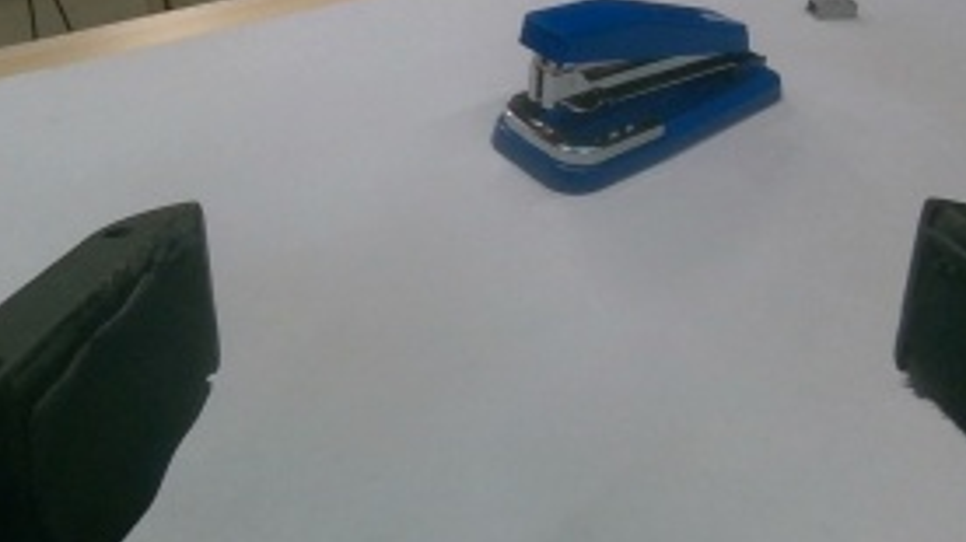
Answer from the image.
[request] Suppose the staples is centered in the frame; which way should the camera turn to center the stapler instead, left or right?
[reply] left
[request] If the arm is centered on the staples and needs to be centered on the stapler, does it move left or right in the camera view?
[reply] left
